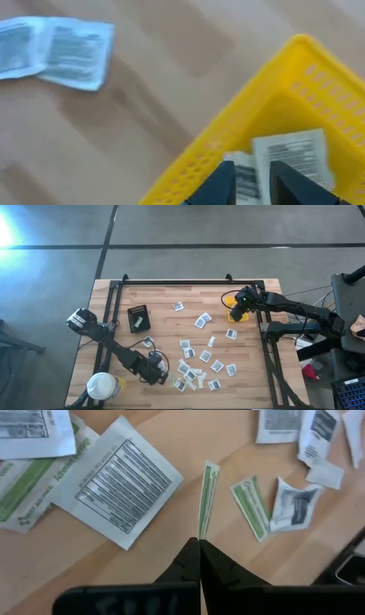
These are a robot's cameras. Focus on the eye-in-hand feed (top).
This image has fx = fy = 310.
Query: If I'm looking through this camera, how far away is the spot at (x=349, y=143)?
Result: It's 21.3 cm away.
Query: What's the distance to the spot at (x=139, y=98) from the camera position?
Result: Approximately 24.3 cm.
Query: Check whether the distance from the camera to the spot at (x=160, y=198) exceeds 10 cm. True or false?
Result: true
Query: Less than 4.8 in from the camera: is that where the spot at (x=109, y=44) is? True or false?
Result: false
